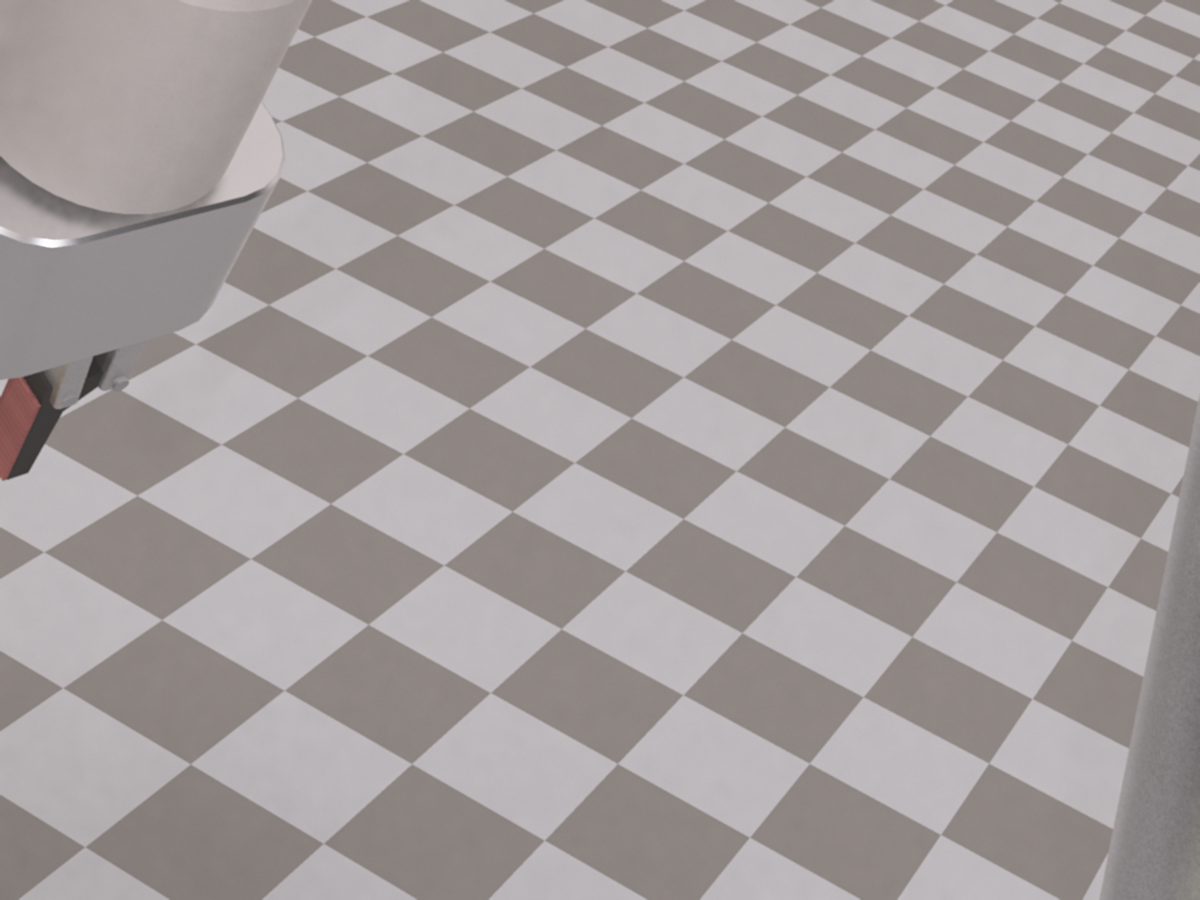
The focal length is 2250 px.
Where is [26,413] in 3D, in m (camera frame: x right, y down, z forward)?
(-0.143, -0.009, 0.561)

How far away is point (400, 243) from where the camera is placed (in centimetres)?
99.8

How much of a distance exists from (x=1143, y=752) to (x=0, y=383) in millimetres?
593

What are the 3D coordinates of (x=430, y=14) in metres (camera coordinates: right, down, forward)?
(-0.093, -0.239, 1.231)

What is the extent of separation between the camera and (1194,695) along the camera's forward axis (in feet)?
0.995

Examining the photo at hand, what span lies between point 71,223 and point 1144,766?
9.65 inches

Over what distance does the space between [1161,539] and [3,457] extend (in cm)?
53.9

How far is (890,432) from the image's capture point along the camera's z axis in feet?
3.167

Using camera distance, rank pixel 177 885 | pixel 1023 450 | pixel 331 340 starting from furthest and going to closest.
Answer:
1. pixel 1023 450
2. pixel 331 340
3. pixel 177 885

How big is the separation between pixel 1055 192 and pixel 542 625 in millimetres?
570

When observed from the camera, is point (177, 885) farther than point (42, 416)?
Yes

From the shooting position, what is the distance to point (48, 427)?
0.569 m

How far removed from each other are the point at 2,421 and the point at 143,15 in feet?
0.614

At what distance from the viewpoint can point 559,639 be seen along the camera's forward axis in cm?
78.1

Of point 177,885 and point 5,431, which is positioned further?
point 177,885

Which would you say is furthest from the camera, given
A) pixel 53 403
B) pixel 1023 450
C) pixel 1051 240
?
pixel 1051 240

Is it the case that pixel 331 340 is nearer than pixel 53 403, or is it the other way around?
pixel 53 403

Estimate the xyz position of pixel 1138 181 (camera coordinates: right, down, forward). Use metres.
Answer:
(0.309, -0.154, 1.289)

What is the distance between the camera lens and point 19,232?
0.445 m

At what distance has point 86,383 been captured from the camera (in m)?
0.561

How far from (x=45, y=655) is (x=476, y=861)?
0.152 m

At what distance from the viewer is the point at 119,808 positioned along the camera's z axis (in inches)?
25.88

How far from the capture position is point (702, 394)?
0.952m
